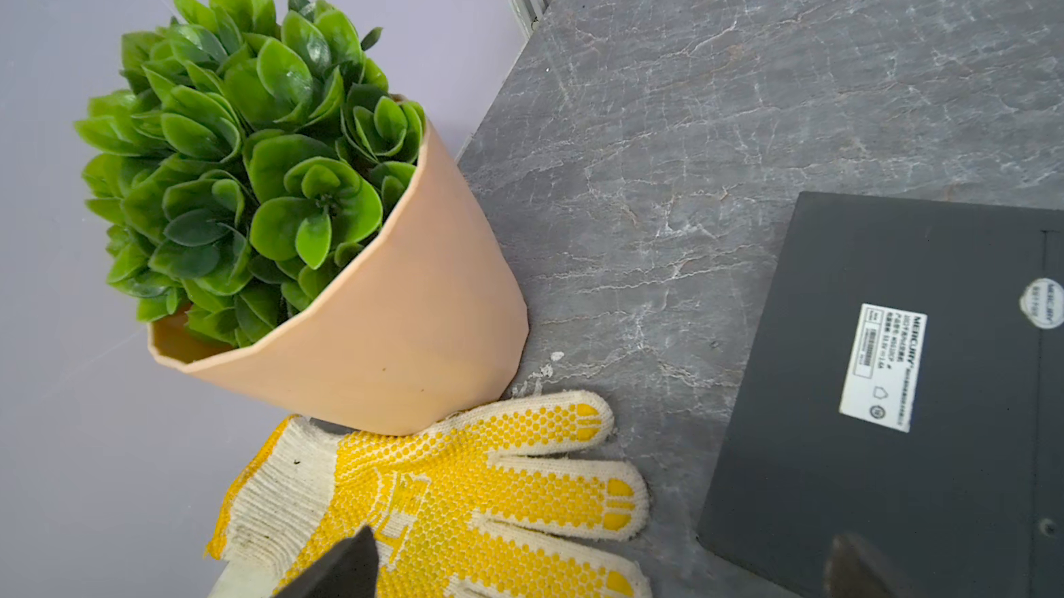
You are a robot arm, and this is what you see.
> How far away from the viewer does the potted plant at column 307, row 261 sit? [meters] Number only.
0.162
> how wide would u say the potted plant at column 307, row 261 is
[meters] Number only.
0.139
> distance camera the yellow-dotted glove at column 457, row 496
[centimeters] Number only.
22.9
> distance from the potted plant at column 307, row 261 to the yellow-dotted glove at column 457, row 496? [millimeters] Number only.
127
